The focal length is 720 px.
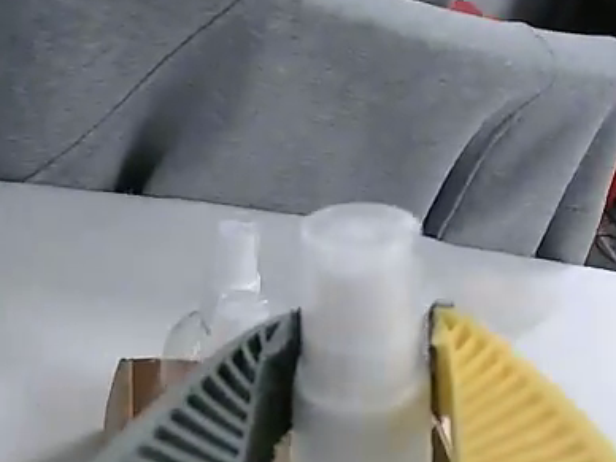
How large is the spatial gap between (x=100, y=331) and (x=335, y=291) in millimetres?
325

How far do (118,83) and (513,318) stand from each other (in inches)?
12.42

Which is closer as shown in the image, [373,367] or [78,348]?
[373,367]

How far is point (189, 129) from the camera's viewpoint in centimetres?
45.3

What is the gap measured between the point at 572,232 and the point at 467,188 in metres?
0.109

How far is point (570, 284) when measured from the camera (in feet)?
1.896

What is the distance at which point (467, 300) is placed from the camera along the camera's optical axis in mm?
516

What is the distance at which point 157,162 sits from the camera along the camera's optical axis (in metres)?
0.471

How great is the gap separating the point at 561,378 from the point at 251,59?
0.981 ft

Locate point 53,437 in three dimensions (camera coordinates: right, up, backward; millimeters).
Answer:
(-117, -95, -359)

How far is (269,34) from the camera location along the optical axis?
16.23 inches

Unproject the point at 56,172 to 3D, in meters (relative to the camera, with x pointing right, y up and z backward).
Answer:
(-0.158, 0.038, -0.473)

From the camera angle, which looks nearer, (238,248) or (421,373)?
(421,373)

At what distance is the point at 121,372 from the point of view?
0.339 m

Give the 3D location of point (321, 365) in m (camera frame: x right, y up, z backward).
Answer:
(0.002, -0.021, -0.114)

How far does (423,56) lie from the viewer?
436 mm

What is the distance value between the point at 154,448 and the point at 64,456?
28.8 centimetres

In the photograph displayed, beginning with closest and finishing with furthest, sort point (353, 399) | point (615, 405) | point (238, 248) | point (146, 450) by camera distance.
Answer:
point (146, 450) < point (353, 399) < point (238, 248) < point (615, 405)

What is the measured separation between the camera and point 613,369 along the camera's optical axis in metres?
0.515

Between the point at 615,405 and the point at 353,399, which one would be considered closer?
the point at 353,399

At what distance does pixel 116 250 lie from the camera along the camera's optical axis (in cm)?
45.7

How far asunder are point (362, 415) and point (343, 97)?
1.145 ft

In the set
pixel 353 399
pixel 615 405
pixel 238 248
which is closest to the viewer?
pixel 353 399
